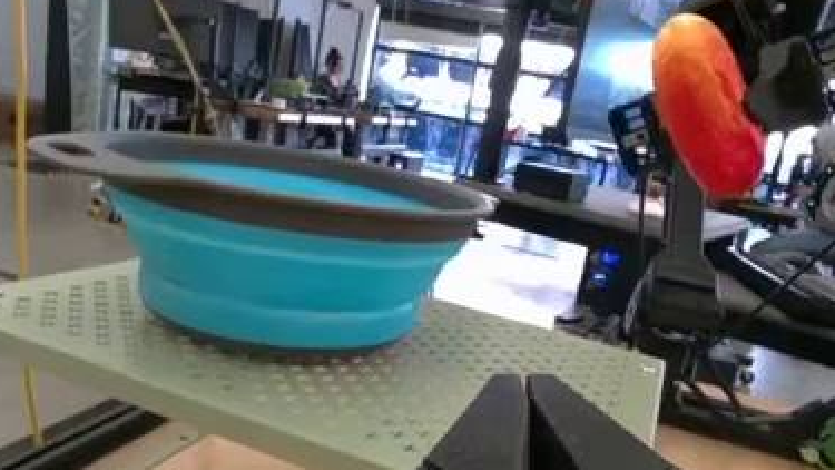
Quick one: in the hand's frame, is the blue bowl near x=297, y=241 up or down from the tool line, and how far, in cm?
down: 3.1cm

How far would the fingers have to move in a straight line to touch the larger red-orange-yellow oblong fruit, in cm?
37.2cm

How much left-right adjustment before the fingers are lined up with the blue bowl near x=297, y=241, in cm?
left: 7.3cm

